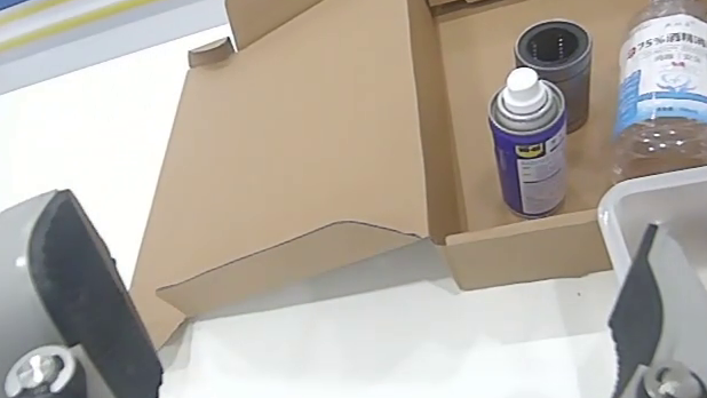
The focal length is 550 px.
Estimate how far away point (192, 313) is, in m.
0.404
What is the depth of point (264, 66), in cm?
53.5
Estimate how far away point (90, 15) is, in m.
2.666
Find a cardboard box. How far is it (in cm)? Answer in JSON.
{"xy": [332, 135], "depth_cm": 41.9}
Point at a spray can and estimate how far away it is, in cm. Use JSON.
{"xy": [530, 122], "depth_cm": 31.0}
